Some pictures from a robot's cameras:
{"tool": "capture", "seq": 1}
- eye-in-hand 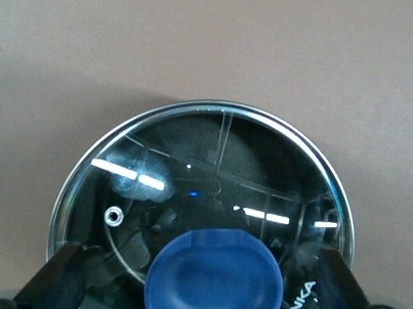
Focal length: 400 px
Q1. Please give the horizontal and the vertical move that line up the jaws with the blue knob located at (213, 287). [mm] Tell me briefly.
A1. Move 4 mm right and 14 mm down.

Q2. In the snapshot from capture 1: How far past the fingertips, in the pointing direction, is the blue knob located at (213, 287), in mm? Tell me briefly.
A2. Approx. 14 mm.

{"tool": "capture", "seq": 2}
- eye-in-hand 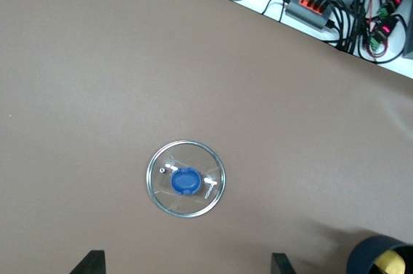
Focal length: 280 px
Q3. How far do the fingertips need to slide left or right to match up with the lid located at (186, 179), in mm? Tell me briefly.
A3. My estimate is 31 mm left.

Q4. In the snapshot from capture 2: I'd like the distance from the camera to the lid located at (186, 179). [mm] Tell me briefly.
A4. It's about 576 mm away.

